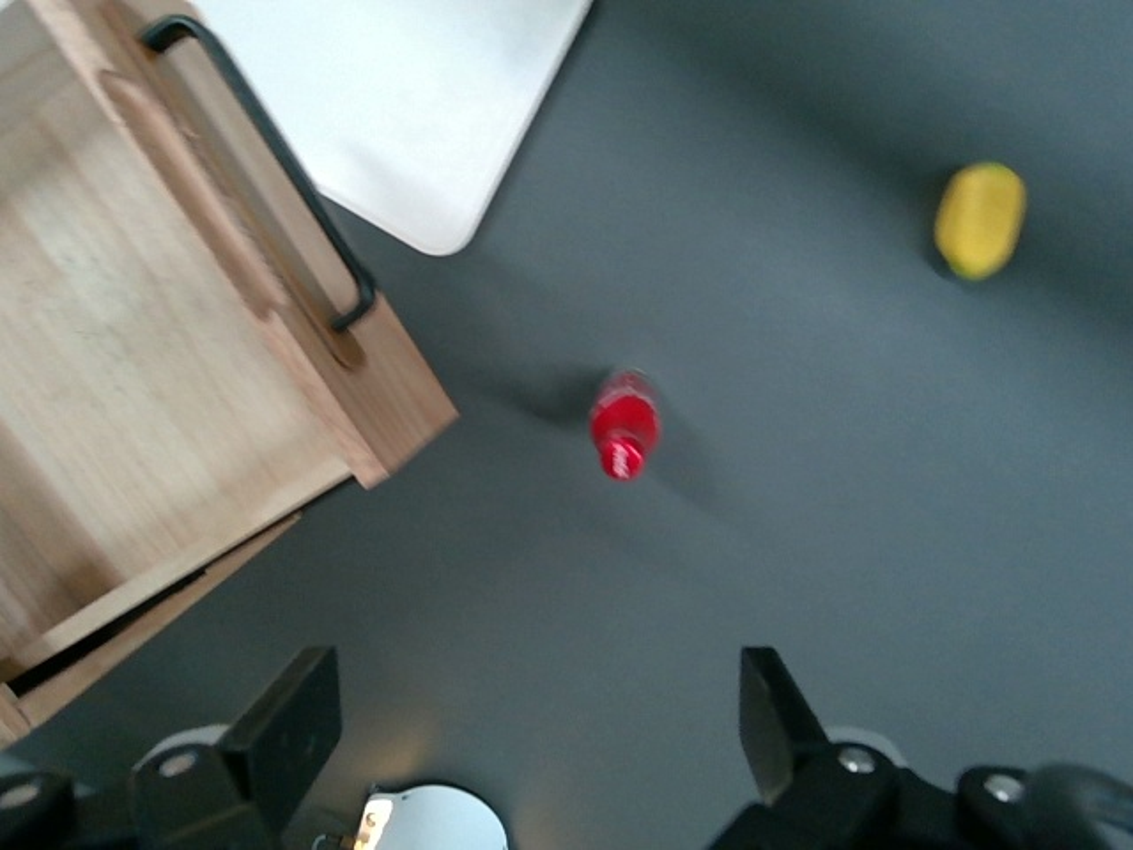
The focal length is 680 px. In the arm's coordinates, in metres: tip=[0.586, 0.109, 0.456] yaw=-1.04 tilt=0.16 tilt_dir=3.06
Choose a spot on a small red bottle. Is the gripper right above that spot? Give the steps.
Small red bottle: at (624, 425)
Going straight down, the gripper lands at: (613, 350)
Error right in the image ≈ 0.013 m
Error up in the image ≈ -0.032 m
Image right, in the arm's axes = (cos(yaw), sin(yaw)) = (cos(-1.04), sin(-1.04)) = (0.506, -0.862)
Image up, in the arm's axes = (-sin(yaw), cos(yaw)) = (0.862, 0.506)
Move = error right × image right + error up × image up = 0.013 × (0.506, -0.862) + (-0.032) × (0.862, 0.506) = (-0.021, -0.027) m
Goal = tip + move = (0.586, 0.109) + (-0.021, -0.027) = (0.565, 0.082) m
Length of the move = √((-0.021)² + (-0.027)²) = 0.034 m
Lined up (within 0.02 m)? 0.034 ≥ 0.02, so no
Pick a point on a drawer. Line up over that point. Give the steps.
Drawer: at (142, 355)
Going straight down, the gripper lands at: (613, 350)
Error right in the image ≈ -0.286 m
Error up in the image ≈ 0.032 m
Image right, in the arm's axes = (cos(yaw), sin(yaw)) = (cos(-1.04), sin(-1.04)) = (0.506, -0.862)
Image up, in the arm's axes = (-sin(yaw), cos(yaw)) = (0.862, 0.506)
Move = error right × image right + error up × image up = -0.286 × (0.506, -0.862) + 0.032 × (0.862, 0.506) = (-0.117, 0.263) m
Goal = tip + move = (0.586, 0.109) + (-0.117, 0.263) = (0.469, 0.372) m
Length of the move = √((-0.117)² + 0.263²) = 0.288 m
Already lined up (within 0.02 m)? 0.288 ≥ 0.02, so no
